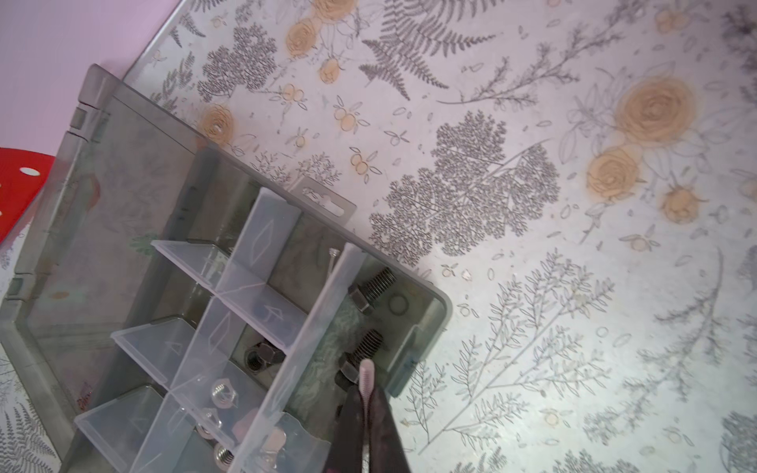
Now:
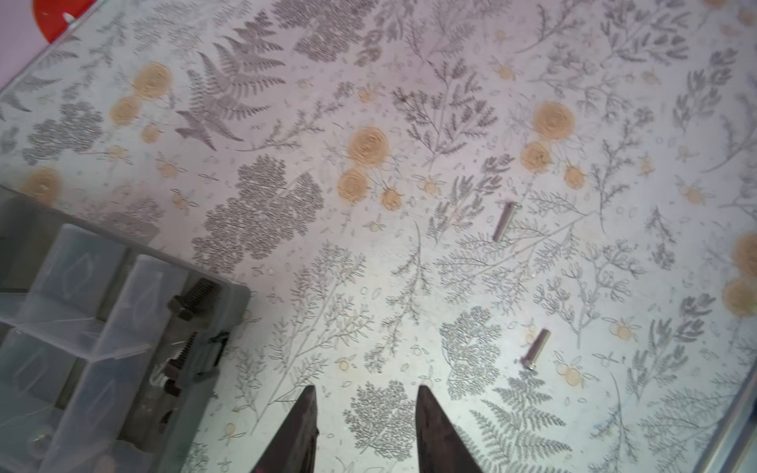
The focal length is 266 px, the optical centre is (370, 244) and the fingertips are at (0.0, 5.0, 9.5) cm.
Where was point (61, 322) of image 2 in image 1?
[244, 288]
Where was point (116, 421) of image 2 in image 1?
[287, 396]
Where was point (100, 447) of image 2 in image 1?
[275, 420]
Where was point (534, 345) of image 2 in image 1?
out of view
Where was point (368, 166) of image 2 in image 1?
[647, 145]
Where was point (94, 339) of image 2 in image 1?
[274, 316]
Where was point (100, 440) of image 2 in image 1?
[275, 413]
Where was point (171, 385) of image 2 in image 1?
[340, 376]
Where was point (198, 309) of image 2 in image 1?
[376, 302]
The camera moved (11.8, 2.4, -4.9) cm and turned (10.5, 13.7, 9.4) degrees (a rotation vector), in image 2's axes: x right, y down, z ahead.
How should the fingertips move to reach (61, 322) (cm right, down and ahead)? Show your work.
In image 1: (244, 288)
Lens distortion: small
Corrected for the turn = (244, 288) rotated by (-10.5, -13.7, -9.4) degrees = (159, 384)
Shift in x = 159 - 61 = 98 px
Pixels from centre = 159 - 370 = -211 px
Depth = (focal length * move right - pixels from centre * move ahead) / shift = (266 * 11.8 - (-211) * (-4.9)) / 98 = (3138.8 - 1033.9) / 98 = 2104.9 / 98 = 21.5 cm
Right of the camera: about -25.1 cm
Down from the camera: about 5.8 cm
Offset = (right, down, depth) - fingertips = (-25.1, 5.8, 21.5) - (0.0, 5.0, 9.5) = (-25.1, 0.8, 12.0) cm
Would closing now pinch that exact spot? no
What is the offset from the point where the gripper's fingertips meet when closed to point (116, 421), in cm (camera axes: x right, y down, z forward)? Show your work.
In image 1: (287, 396)
Lens distortion: small
Corrected for the turn = (287, 396) rotated by (-10.5, -13.7, -9.4) degrees = (230, 514)
Shift in x = 230 - 116 = 114 px
Pixels from centre = 230 - 370 = -140 px
Depth = (focal length * move right - pixels from centre * move ahead) / shift = (266 * 11.8 - (-140) * (-4.9)) / 114 = (3138.8 - 686) / 114 = 2452.8 / 114 = 21.5 cm
Right of the camera: about -20.6 cm
Down from the camera: about 13.4 cm
Offset = (right, down, depth) - fingertips = (-20.6, 13.4, 21.5) - (0.0, 5.0, 9.5) = (-20.6, 8.4, 12.0) cm
Would closing now pinch that exact spot? no
